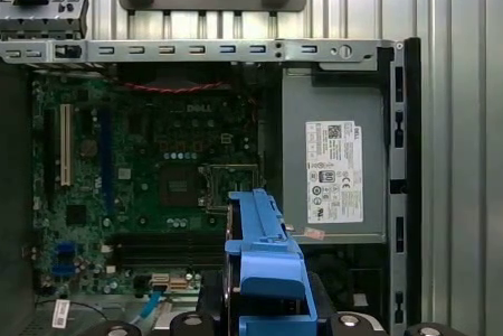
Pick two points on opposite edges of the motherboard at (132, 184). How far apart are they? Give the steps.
Real size ≈ 24.2 cm
Edge pixels: (34, 184), (261, 184)
Apparent size = 261 - 34 = 227 px
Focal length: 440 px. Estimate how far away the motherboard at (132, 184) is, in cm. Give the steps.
Distance = focal length * real size / apparent size = 440 * 24.2 / 227 = 46.9 cm
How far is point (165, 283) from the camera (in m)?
0.467
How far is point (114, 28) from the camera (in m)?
0.490
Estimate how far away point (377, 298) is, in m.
0.336
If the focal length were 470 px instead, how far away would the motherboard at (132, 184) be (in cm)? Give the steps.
Distance = focal length * real size / apparent size = 470 * 24.2 / 227 = 50.1 cm
